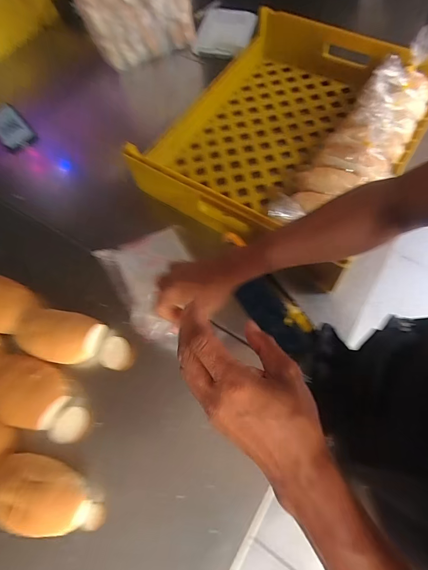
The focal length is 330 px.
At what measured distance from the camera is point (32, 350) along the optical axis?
598 mm

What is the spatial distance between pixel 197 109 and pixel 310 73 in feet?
1.05

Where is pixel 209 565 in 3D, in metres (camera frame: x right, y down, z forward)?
(-0.002, 0.395, 0.497)

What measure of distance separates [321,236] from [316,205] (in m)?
0.23

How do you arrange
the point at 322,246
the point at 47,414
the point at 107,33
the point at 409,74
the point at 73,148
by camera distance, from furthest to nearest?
1. the point at 73,148
2. the point at 107,33
3. the point at 409,74
4. the point at 47,414
5. the point at 322,246

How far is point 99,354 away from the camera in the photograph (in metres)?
0.62

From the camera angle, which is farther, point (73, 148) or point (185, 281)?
point (73, 148)

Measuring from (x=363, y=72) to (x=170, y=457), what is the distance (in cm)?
94.0

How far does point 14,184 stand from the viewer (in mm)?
1139

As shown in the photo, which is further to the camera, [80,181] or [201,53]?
[80,181]

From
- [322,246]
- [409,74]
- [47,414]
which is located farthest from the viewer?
[409,74]

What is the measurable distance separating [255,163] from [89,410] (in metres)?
0.60

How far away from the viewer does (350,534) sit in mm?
226

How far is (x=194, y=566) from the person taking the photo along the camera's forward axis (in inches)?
19.70

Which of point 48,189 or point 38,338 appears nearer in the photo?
point 38,338

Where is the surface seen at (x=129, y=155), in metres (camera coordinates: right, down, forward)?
(-0.164, -0.260, 0.646)

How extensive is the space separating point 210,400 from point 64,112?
1160 millimetres

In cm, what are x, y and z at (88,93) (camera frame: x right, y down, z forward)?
(-39.2, -61.3, 102.9)

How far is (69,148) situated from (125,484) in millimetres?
1082

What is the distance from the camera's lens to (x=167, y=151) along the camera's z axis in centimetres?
74.9

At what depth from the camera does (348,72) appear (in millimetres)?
780

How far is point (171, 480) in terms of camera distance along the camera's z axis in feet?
1.79

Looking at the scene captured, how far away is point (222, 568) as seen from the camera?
49.2cm
